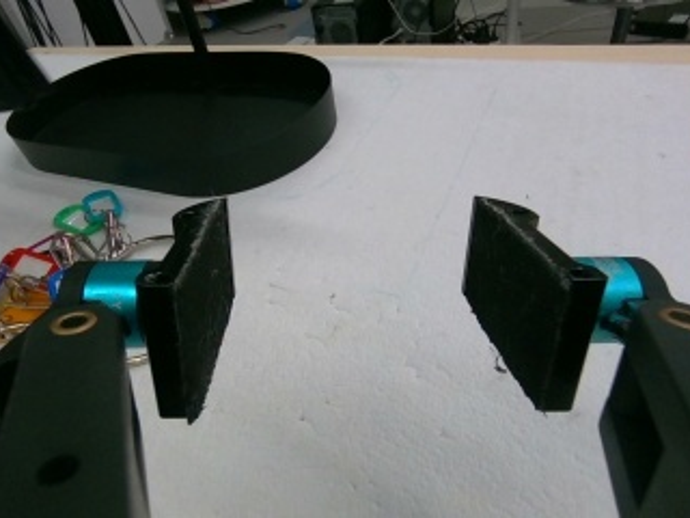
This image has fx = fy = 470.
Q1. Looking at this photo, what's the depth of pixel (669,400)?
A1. It's about 64 mm away.

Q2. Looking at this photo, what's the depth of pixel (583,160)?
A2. It's about 268 mm away.

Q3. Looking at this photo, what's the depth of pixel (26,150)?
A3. It's about 348 mm away.

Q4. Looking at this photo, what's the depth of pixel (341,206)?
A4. It's about 271 mm away.

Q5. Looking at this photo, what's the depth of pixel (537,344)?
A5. It's about 86 mm away.

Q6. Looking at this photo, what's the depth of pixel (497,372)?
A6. It's about 183 mm away.

